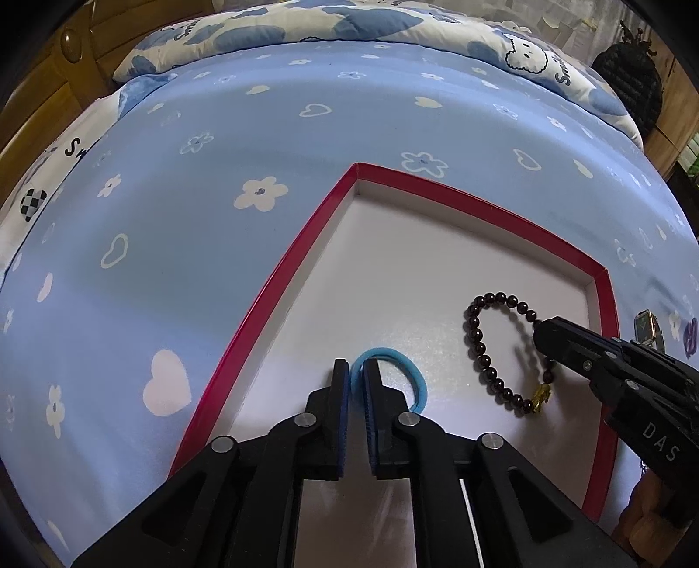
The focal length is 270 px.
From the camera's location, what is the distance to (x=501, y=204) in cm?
19.1

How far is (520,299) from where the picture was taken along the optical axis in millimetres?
152

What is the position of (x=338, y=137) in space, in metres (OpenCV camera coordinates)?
(-0.015, -0.154, 0.225)

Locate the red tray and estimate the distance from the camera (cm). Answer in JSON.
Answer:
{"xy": [270, 279], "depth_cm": 12.1}

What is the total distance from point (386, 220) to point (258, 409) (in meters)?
0.140

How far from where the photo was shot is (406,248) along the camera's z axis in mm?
166

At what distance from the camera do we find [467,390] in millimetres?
126

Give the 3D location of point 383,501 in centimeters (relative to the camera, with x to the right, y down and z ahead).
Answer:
(1.4, 9.4, 9.9)

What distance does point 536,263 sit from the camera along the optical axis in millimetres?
166

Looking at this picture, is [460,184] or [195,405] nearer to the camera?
[195,405]

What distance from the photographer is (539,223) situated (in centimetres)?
18.4

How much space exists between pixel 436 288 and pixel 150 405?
7.24 inches

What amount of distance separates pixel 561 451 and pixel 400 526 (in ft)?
0.346

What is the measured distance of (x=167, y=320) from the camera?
14.0 centimetres

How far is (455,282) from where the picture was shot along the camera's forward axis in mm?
157

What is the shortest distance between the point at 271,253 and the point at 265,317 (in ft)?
0.185

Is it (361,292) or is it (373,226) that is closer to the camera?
(361,292)

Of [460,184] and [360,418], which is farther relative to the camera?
[460,184]
